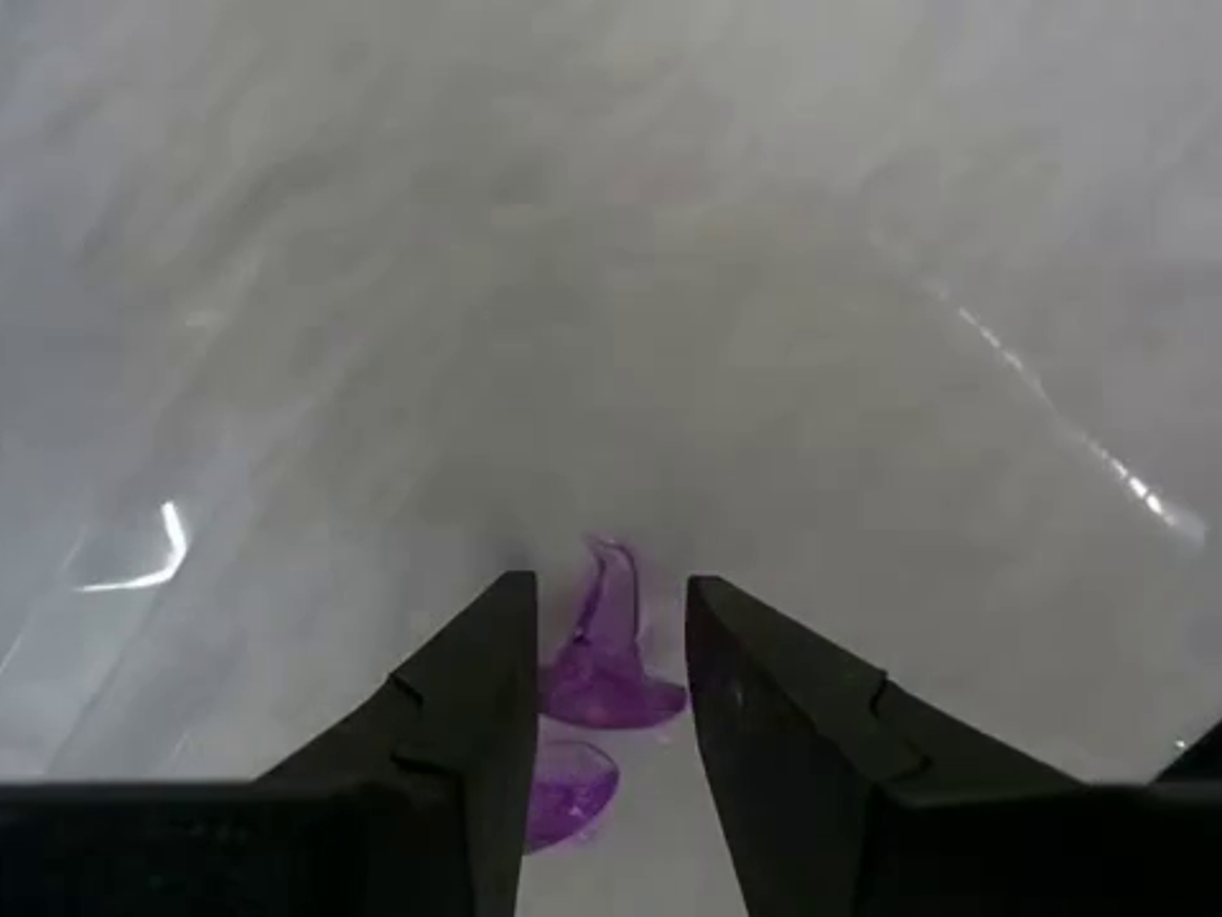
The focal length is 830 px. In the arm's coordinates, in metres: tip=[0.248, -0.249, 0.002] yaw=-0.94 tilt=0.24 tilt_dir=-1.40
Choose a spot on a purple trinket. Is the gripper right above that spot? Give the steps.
Purple trinket: pixel (609, 676)
Spot straight below the gripper: (604, 589)
Gap right in the picture: about 0.001 m
Gap up in the picture: about -0.013 m
Picture right, in the arm's axes = (cos(yaw), sin(yaw)) = (cos(-0.94), sin(-0.94)) = (0.590, -0.808)
Picture up, in the arm's axes = (-sin(yaw), cos(yaw)) = (0.808, 0.590)
Move = gap right * picture right + gap up * picture up = 0.001 * (0.590, -0.808) + (-0.013) * (0.808, 0.590) = (-0.010, -0.008) m
New position = tip + move = (0.248, -0.249) + (-0.010, -0.008) = (0.238, -0.257) m
Distance to move = sqrt((-0.010)^2 + (-0.008)^2) = 0.013 m
Lined up (within 0.02 m)? 0.013 < 0.02, so yes
